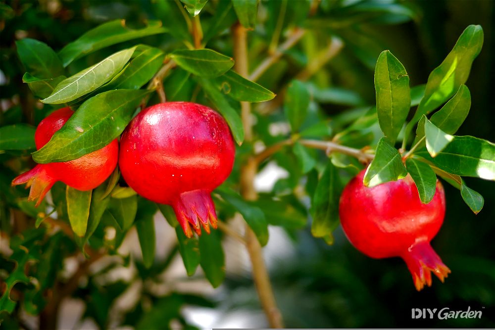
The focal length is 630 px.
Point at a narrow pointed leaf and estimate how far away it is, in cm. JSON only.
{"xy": [92, 126], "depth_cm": 36.0}
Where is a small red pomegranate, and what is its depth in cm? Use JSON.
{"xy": [178, 159], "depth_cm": 35.7}
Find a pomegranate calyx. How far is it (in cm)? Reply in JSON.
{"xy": [424, 264], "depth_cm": 39.3}
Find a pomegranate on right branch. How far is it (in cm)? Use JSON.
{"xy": [395, 224], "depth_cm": 38.5}
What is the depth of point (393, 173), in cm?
35.8
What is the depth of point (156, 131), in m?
0.359
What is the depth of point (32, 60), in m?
0.411
